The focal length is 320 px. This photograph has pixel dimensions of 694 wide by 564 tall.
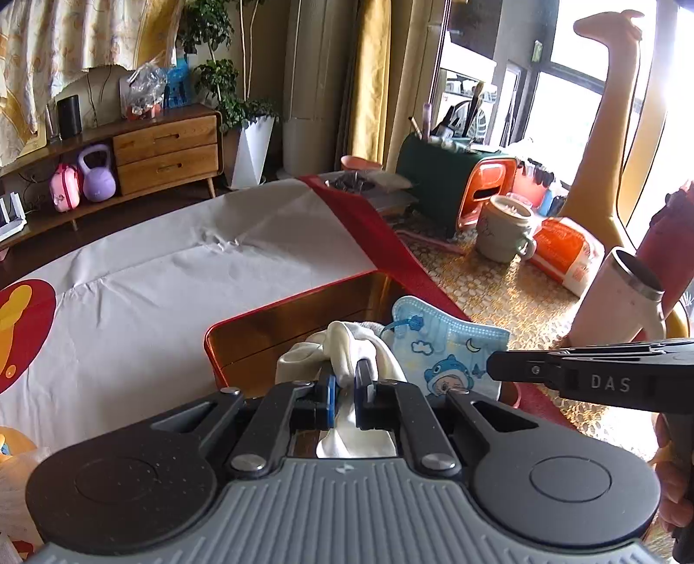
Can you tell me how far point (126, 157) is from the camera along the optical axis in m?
1.105

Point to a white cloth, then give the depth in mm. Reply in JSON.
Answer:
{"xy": [342, 347], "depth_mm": 130}

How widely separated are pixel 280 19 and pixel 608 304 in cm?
180.4

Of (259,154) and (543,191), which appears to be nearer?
(259,154)

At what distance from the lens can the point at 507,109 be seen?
2.079 m

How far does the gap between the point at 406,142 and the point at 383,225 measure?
0.179 metres

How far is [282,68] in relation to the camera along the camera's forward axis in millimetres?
1425

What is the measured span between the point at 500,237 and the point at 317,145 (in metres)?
1.405

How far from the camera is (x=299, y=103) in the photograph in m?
1.462

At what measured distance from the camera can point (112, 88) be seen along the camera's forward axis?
3.576 feet

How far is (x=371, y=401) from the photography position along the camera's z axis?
9.6 cm

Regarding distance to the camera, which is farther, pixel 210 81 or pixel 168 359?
pixel 210 81

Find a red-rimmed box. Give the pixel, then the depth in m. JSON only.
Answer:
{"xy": [260, 313], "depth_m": 0.253}

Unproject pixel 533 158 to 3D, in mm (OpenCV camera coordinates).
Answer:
(1599, -1095, 2237)

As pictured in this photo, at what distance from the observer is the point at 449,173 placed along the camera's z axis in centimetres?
43.4

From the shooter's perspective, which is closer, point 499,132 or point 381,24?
point 381,24

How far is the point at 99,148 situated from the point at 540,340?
1.634m

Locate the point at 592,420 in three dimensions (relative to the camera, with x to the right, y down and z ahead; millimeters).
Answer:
(272, 144, 255)

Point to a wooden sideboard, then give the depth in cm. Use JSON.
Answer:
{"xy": [165, 152], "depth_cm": 121.3}

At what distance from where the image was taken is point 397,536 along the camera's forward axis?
0.133ft
